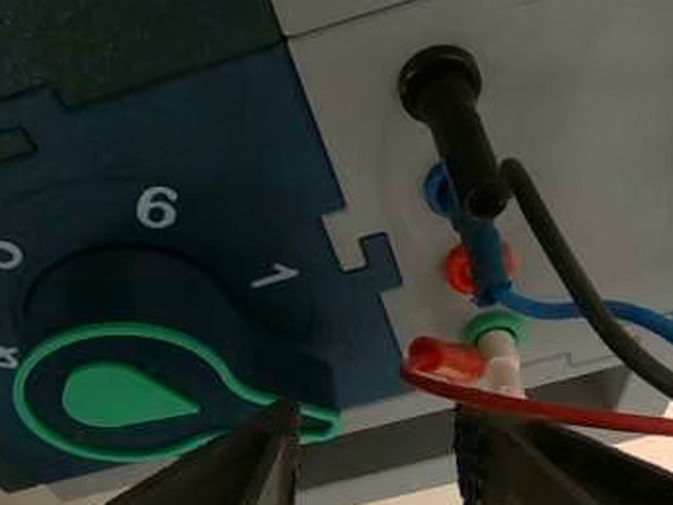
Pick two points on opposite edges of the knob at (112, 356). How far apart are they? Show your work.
True span ≈ 5.2 cm
Edges: (18, 369), (274, 335)
Span in the image = √((274 − 18)² + (369 − 335)²) = 258 px
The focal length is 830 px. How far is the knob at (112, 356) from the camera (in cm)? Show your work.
Depth = focal length × true span / span in the image = 830 × 5.2 / 258 = 16.7 cm
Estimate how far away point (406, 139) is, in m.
0.150
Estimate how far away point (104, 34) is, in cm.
13.0
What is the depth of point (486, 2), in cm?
13.3
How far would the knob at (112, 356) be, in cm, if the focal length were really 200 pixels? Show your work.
Depth = focal length × true span / span in the image = 200 × 5.2 / 258 = 4.0 cm
